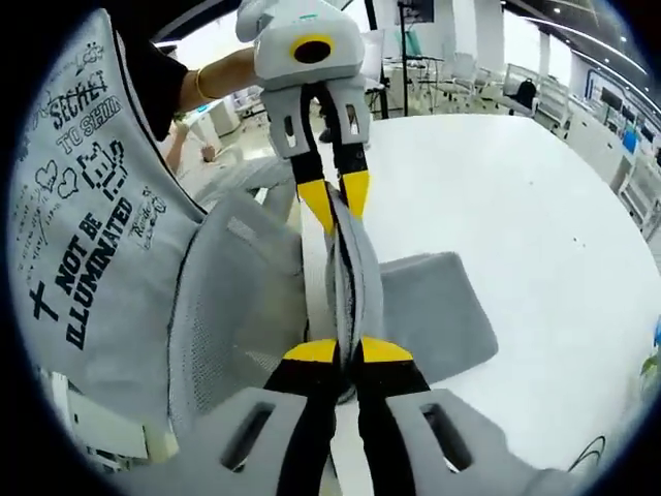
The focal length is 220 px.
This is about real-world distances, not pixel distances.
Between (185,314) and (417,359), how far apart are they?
0.294 meters

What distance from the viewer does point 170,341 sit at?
0.509 feet

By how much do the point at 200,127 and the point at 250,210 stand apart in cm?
308.6

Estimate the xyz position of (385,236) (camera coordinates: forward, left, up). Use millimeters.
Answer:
(386, -79, 9)

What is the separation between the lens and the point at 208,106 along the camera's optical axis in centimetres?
268.2

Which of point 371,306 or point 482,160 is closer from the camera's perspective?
point 371,306

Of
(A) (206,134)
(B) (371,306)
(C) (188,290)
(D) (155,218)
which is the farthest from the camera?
(A) (206,134)

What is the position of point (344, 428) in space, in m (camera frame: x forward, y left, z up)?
(0.206, -0.004, -0.242)

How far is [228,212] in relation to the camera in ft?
0.996

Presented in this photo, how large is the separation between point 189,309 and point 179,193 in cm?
14.9

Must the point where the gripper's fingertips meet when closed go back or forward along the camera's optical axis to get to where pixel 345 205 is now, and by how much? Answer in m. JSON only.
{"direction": "forward", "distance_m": 0.044}

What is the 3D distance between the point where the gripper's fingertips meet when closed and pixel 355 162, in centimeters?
12.1

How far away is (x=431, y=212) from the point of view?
0.403m

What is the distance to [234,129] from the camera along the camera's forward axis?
11.522ft

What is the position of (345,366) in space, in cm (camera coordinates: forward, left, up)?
(10.1, -0.2, -6.5)

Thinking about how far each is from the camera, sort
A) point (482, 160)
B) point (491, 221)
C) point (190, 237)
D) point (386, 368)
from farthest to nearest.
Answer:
point (482, 160)
point (491, 221)
point (190, 237)
point (386, 368)

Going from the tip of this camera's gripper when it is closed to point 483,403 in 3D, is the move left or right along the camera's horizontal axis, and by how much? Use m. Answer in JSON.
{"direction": "right", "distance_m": 0.179}

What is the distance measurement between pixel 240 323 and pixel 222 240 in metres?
0.122

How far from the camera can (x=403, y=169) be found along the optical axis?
0.502 meters

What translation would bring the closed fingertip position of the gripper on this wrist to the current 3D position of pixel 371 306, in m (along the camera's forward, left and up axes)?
(0.004, -0.007, 0.015)

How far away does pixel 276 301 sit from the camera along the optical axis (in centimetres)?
31.9

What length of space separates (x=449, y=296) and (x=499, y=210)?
241mm

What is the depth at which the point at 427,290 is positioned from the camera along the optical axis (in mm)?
308

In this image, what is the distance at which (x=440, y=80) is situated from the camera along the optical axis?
2340mm

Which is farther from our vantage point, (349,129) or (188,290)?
(188,290)

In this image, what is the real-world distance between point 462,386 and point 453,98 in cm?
358.3

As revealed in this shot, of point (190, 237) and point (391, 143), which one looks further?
point (391, 143)
